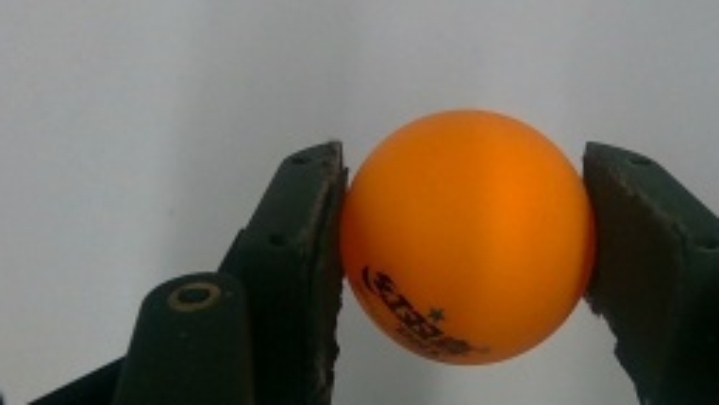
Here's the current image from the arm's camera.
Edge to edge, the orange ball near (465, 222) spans 34 millimeters.
